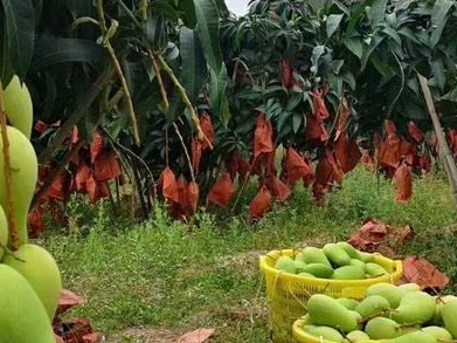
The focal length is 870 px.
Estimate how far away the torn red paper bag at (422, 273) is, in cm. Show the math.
Opposite edges: (401, 265), (449, 283)
Real span ≈ 24.7 cm
Span in the image = sqrt((449 - 401)^2 + (283 - 265)^2) = 51 px
Distance from the camera = focal length * real span / span in the image = 870 * 24.7 / 51 = 421.4 cm
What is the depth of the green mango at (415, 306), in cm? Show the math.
Opposite edges: (395, 311), (437, 311)
Real span ≈ 12.8 cm
Span in the image = 437 - 395 = 42 px
Distance from the camera = focal length * real span / span in the image = 870 * 12.8 / 42 = 265.1 cm
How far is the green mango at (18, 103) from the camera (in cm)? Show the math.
Opposite edges: (16, 76), (25, 136)
Real span ≈ 6.5 cm
Span in the image = sqrt((25 - 16)^2 + (136 - 76)^2) = 61 px
Distance from the camera = focal length * real span / span in the image = 870 * 6.5 / 61 = 92.7 cm
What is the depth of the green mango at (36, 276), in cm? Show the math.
Opposite edges: (8, 252), (56, 312)
Real span ≈ 6.7 cm
Span in the image = sqrt((56 - 8)^2 + (312 - 252)^2) = 77 px
Distance from the camera = focal length * real span / span in the image = 870 * 6.7 / 77 = 75.7 cm
